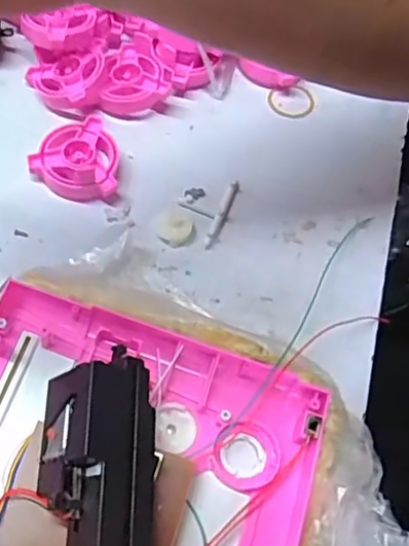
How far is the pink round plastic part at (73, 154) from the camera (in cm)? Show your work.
Edge pixels: (26, 159), (119, 159)
Physical span: about 5.8 cm
Span in the image = 119 - 26 = 93 px
Focal length: about 610 px
Depth = focal length * physical span / span in the image = 610 * 5.8 / 93 = 38.0 cm
